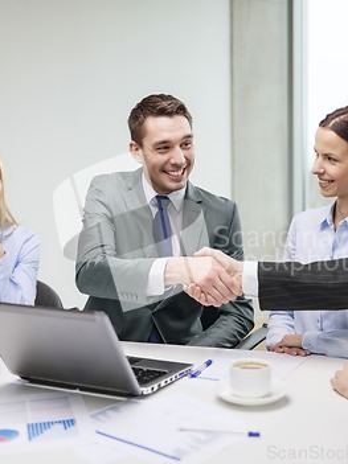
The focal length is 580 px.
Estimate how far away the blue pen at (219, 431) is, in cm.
112.9
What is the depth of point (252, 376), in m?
1.264
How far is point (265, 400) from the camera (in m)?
1.275
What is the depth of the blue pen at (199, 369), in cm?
153.3
